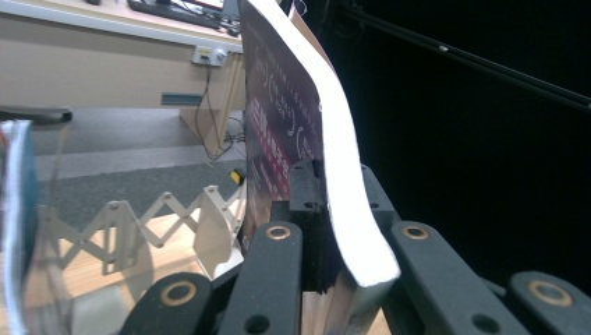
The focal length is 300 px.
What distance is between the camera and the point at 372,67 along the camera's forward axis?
4.766 feet

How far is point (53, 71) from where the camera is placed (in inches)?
47.89

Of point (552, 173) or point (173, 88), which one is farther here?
point (173, 88)

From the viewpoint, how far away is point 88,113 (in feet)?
6.30

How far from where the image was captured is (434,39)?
1188 millimetres

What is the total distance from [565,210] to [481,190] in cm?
24.3

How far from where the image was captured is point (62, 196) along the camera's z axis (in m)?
1.32

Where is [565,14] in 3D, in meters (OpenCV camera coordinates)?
(0.792, -0.450, 0.888)

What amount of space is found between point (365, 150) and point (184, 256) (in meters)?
1.19

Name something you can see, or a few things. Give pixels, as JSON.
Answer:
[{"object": "white accordion-style book rack", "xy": [160, 215]}, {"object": "dark-covered magazine", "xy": [314, 140]}]

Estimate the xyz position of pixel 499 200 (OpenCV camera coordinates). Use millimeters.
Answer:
(736, 119, 1087)

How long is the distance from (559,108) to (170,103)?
5.395 ft

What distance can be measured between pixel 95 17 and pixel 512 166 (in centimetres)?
166.9

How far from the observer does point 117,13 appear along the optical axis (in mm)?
1283

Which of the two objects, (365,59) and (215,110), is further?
(215,110)

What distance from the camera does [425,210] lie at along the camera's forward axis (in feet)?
4.30

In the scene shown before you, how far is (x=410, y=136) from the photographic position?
1.34m

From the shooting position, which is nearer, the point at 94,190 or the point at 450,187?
the point at 450,187
